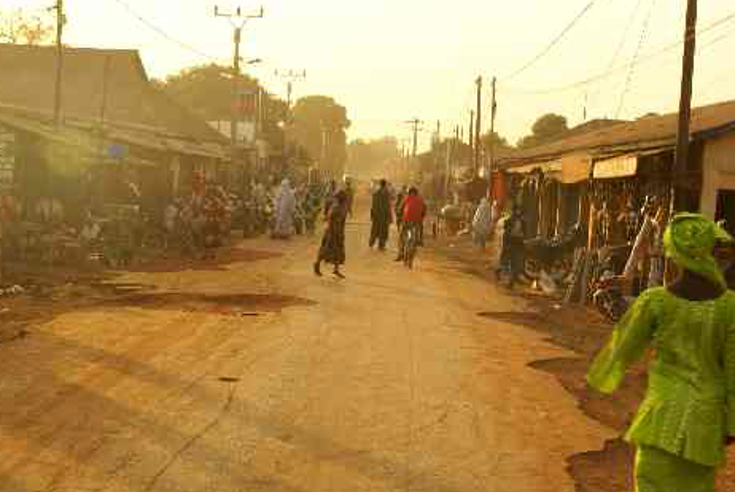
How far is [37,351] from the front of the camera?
11.8 meters

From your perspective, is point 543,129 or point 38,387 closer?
point 38,387

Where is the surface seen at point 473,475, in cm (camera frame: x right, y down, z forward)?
(65, 141, 753)

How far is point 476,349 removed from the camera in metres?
13.7

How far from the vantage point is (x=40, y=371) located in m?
10.5

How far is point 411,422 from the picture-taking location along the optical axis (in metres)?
9.05

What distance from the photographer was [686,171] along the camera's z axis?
19.2 metres

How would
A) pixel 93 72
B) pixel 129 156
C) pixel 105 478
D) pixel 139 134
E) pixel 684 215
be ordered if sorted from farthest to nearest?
1. pixel 93 72
2. pixel 139 134
3. pixel 129 156
4. pixel 105 478
5. pixel 684 215

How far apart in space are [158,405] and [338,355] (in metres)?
3.41

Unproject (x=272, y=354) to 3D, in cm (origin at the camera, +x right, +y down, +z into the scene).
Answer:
(-94, 107, 1209)

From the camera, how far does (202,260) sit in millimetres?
26212

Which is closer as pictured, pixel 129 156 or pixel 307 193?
pixel 129 156

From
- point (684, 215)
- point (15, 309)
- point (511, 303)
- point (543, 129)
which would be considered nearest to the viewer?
point (684, 215)

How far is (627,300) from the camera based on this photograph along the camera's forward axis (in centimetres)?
1835

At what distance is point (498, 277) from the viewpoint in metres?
24.5

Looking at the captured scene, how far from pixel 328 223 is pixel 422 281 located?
85.8 inches

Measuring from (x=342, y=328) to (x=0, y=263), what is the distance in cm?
833

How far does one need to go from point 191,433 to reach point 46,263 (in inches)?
597

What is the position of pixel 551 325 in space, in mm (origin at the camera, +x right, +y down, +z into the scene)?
(2580, 1122, 17312)

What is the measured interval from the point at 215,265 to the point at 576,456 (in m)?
17.1

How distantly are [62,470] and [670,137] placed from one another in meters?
15.6

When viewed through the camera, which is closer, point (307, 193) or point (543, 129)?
point (307, 193)

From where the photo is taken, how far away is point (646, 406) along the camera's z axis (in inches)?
215
